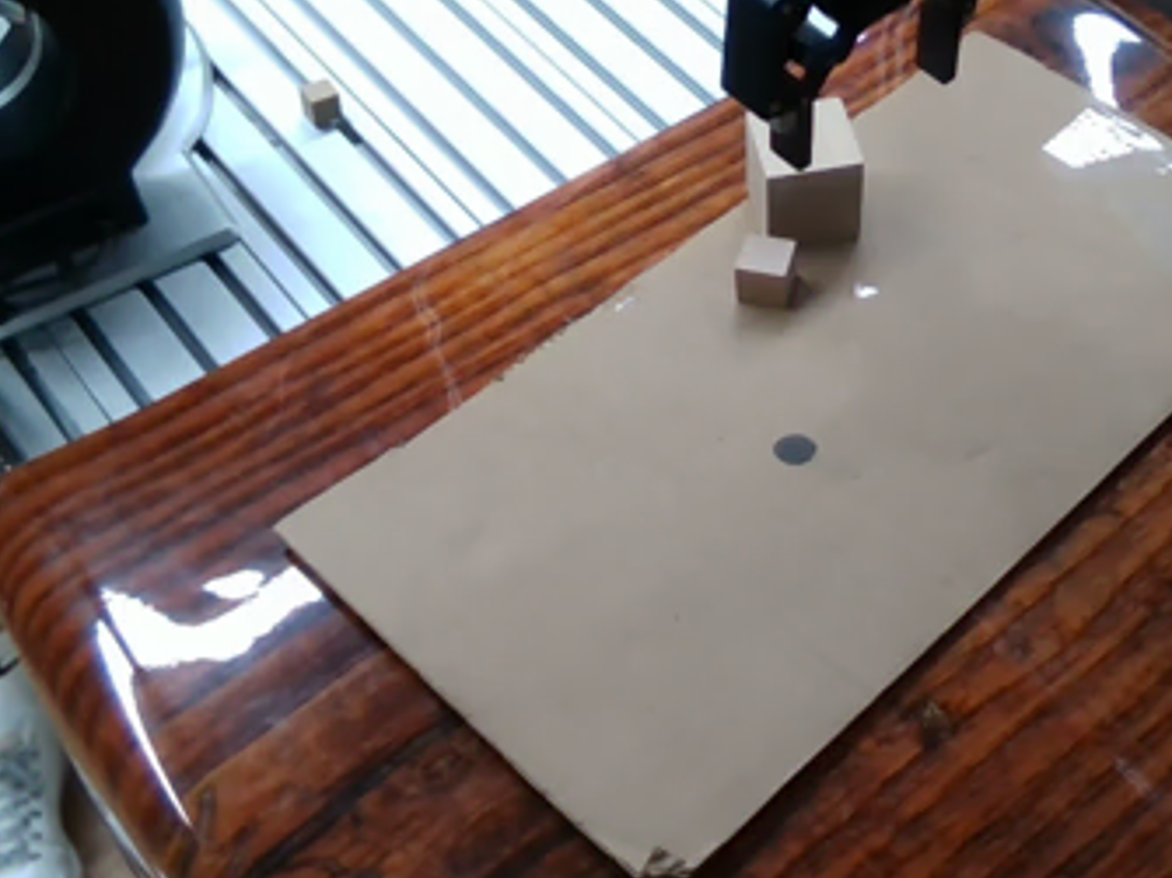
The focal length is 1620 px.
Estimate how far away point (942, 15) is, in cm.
73.6
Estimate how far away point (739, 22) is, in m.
0.66
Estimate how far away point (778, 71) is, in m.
0.66
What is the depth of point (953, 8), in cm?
73.1
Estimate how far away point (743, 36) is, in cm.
65.8
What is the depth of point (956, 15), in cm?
73.4
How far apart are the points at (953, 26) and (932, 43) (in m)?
0.02
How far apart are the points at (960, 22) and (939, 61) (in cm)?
2.6
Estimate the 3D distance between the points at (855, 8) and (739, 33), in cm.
4.9
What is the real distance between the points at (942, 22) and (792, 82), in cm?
9.7
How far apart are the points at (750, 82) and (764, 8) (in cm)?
4.1
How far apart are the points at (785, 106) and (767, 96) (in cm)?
2.3
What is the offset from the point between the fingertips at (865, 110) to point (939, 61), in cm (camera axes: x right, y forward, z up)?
3.5, 0.9, 2.5
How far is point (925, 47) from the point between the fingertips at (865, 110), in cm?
4.4
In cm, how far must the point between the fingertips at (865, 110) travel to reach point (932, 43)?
4.5
